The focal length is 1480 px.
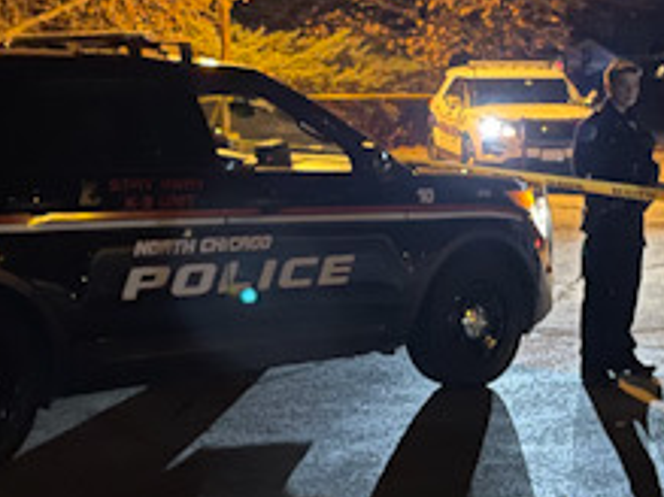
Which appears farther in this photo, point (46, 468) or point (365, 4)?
point (365, 4)

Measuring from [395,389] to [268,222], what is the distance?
1.41 metres

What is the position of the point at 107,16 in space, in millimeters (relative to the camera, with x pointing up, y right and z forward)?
(2937, -2835, 18696)

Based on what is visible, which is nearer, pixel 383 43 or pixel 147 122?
pixel 147 122

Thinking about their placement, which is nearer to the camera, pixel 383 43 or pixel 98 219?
pixel 98 219

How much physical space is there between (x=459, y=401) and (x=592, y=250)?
3.75 ft

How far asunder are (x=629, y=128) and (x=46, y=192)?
346cm

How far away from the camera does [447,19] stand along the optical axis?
3426 cm

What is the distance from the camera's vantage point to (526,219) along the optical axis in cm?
764

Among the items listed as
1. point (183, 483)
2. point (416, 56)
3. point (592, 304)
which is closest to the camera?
point (183, 483)

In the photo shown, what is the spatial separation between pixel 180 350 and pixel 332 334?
815mm

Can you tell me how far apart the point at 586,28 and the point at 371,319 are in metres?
46.3

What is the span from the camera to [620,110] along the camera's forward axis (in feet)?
25.9

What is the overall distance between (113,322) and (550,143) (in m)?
13.2

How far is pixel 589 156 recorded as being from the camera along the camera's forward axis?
789 centimetres

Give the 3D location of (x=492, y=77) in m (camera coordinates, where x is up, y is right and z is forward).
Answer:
(2.31, 2.17, 19.81)

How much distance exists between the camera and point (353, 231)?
6790 mm

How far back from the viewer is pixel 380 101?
91.5ft

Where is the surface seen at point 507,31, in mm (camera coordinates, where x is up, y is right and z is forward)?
(5171, 4197, 35043)

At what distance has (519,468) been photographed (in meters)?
6.01

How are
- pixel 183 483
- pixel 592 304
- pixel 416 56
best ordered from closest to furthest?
pixel 183 483 → pixel 592 304 → pixel 416 56

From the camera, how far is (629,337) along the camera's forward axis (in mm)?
7692

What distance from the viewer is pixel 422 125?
28.5 metres
